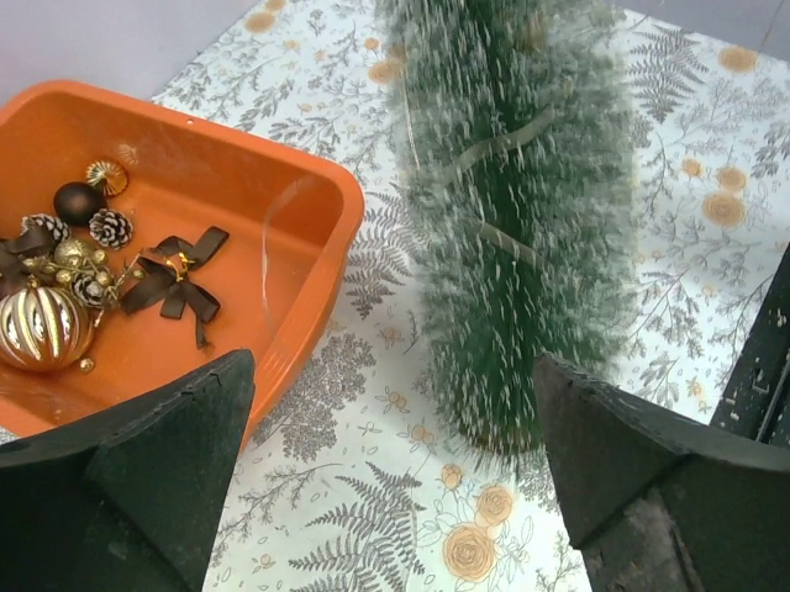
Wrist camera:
> With a gradient filter shading the upper part of the frame, which of the frosted pine cone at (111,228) or the gold shell ornament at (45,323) receives heavier shading?
the frosted pine cone
> If the frosted pine cone is the target, which direction of camera turn would worsen the aim, left or right?
right
